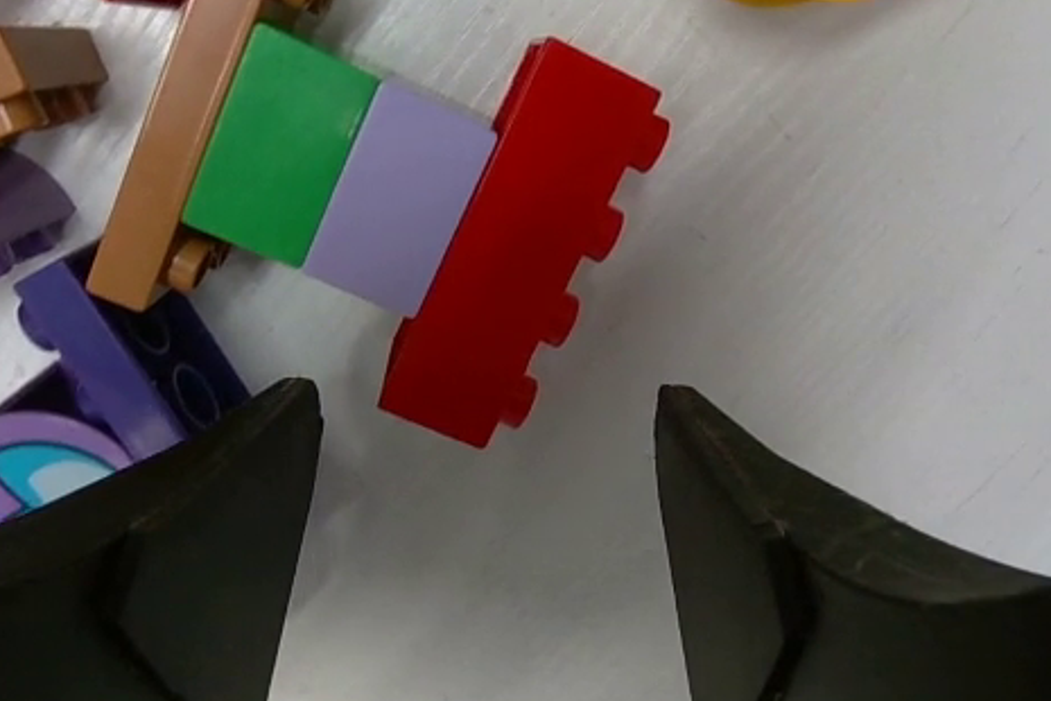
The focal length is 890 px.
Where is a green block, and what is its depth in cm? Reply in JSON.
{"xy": [279, 143], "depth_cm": 13.1}
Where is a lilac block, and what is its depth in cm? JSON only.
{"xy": [401, 191], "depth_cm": 13.4}
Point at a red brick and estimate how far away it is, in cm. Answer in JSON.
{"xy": [527, 240], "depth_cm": 13.8}
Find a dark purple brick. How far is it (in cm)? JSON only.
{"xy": [136, 353], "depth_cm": 14.3}
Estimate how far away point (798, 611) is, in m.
0.072
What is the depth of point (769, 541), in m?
0.082
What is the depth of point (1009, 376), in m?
0.182
